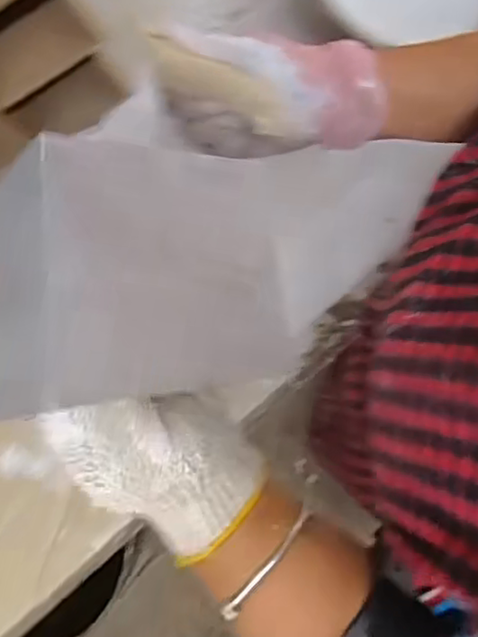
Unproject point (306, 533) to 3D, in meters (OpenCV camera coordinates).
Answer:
(0.035, 0.102, 0.327)

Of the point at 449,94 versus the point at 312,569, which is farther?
the point at 449,94

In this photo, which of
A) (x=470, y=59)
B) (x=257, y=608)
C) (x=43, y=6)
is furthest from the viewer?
(x=43, y=6)

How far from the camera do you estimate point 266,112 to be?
1.215 ft

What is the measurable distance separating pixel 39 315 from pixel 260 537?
151 millimetres

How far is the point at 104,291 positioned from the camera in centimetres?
26.1

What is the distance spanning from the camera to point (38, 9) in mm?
469

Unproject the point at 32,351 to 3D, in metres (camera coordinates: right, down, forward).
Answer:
(-0.075, 0.010, 0.251)

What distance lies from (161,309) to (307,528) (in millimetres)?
139

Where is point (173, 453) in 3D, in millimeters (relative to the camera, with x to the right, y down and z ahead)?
(-25, 54, 281)

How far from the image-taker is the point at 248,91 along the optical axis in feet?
1.19

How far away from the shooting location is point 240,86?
1.188ft

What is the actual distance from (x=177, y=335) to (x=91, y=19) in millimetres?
354

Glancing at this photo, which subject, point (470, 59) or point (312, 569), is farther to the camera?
point (470, 59)

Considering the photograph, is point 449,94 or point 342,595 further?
point 449,94

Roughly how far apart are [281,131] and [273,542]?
0.23 m

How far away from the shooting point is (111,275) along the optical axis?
262 millimetres

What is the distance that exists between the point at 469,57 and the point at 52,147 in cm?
26.1

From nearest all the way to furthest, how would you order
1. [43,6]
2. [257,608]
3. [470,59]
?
[257,608]
[470,59]
[43,6]

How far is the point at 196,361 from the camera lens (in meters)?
0.28

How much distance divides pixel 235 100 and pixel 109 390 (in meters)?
0.20

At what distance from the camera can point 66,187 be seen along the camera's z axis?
10.24 inches

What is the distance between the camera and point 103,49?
544mm
